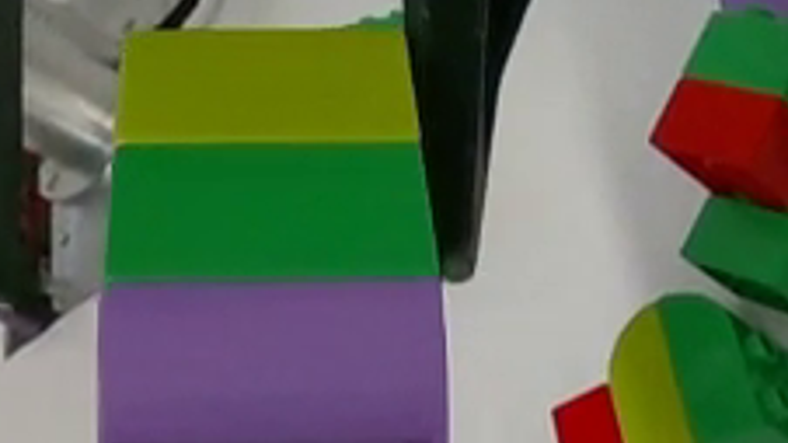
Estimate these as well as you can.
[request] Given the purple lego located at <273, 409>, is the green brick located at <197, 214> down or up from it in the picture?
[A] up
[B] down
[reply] [A] up
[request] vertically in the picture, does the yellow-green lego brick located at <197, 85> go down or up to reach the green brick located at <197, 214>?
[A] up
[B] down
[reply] [B] down
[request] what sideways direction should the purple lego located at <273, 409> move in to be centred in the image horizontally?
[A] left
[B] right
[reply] [B] right
